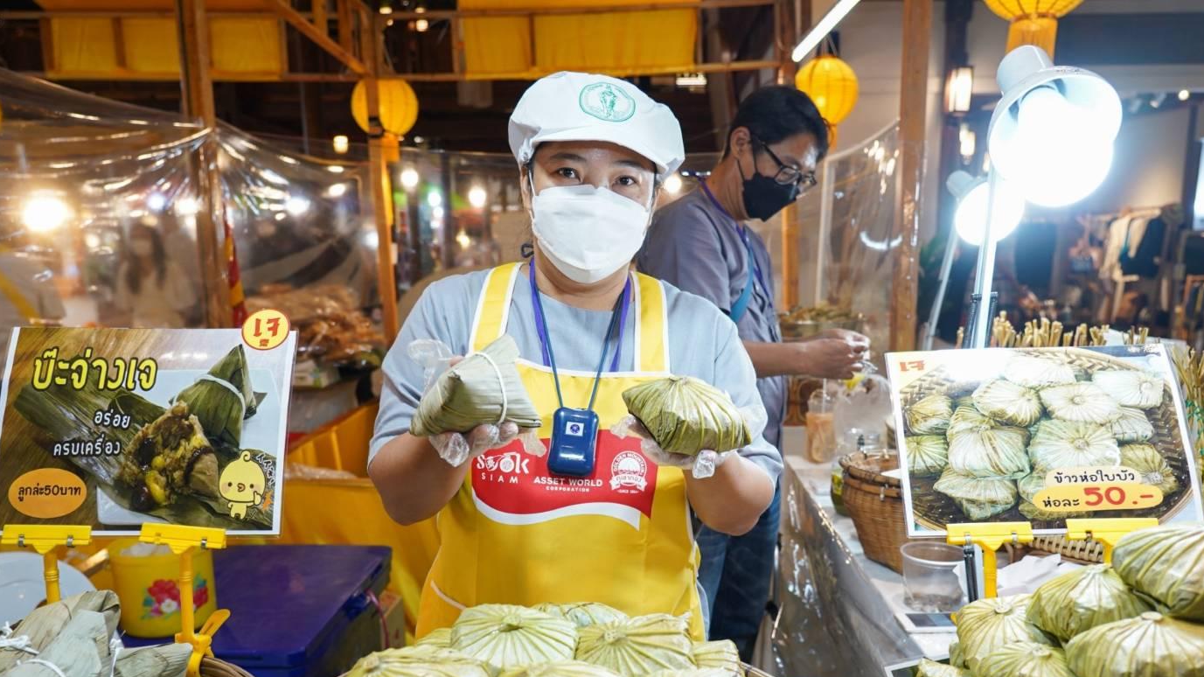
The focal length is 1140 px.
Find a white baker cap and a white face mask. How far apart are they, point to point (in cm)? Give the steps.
White baker cap: at (595, 118), depth ≈ 137.9 cm
White face mask: at (588, 230), depth ≈ 141.0 cm
Offset across the image ≈ 13.0 cm
Depth offset = 141.0 − 137.9 = 3.1 cm
Straight-line distance = √(offset across the image² + depth offset²) = √(13.0² + 3.1²) = 13.4 cm
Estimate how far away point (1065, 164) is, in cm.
164.0
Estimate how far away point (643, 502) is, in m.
1.415
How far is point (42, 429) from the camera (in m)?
1.436
